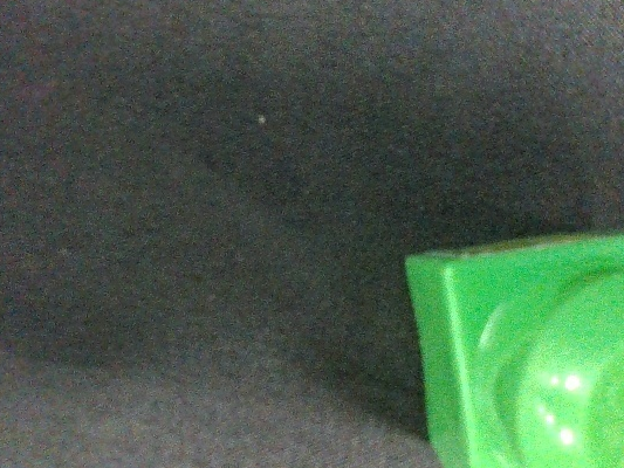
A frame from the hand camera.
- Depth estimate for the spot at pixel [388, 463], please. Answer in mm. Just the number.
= 116
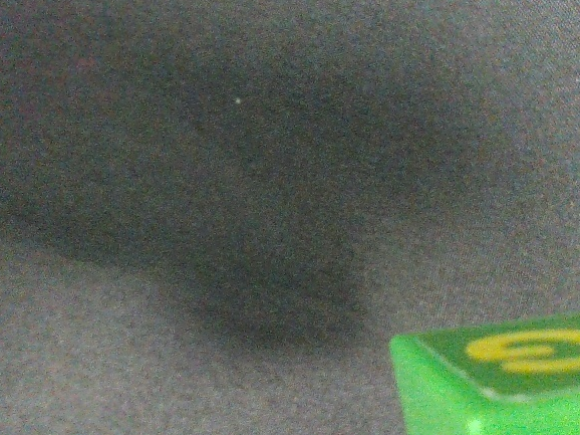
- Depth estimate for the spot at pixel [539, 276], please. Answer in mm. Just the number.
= 142
